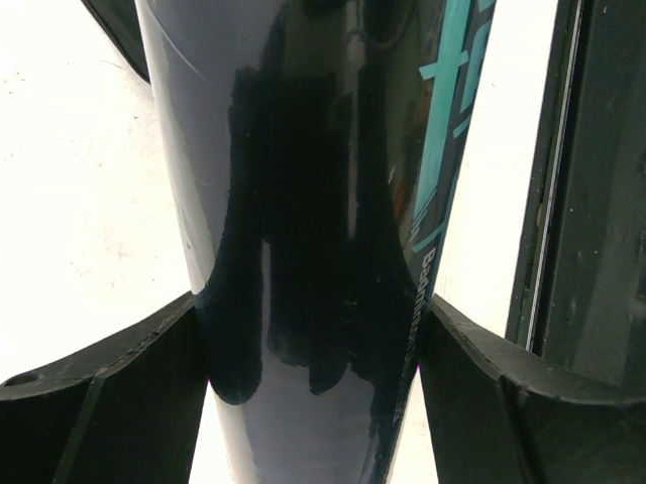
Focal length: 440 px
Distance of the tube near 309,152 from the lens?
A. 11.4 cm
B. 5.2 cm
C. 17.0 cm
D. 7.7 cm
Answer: D
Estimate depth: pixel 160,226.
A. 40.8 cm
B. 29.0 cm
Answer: B
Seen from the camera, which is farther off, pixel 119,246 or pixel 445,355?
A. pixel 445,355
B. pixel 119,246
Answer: B
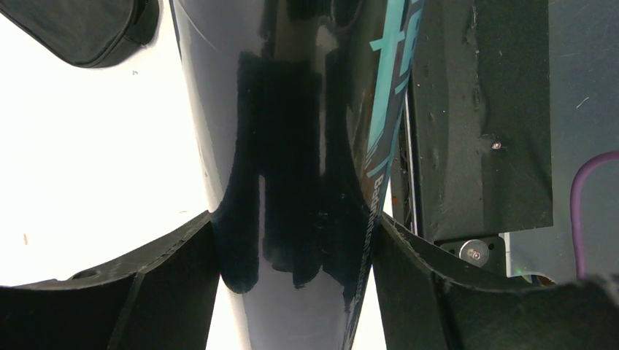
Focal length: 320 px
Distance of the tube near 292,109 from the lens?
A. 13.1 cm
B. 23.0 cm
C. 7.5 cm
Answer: C
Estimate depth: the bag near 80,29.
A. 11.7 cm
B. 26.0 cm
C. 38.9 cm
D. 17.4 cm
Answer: B
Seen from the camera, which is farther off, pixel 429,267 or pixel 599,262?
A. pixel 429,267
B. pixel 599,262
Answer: B
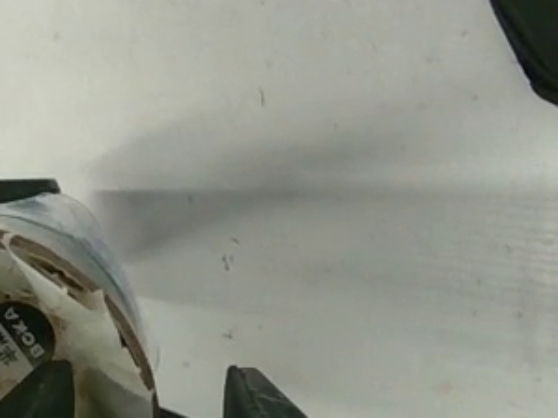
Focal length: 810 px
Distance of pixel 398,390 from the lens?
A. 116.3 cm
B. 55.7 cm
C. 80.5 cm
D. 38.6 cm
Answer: D
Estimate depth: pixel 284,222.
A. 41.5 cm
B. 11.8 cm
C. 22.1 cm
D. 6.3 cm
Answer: A
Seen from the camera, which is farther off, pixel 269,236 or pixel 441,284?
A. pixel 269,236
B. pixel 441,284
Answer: A
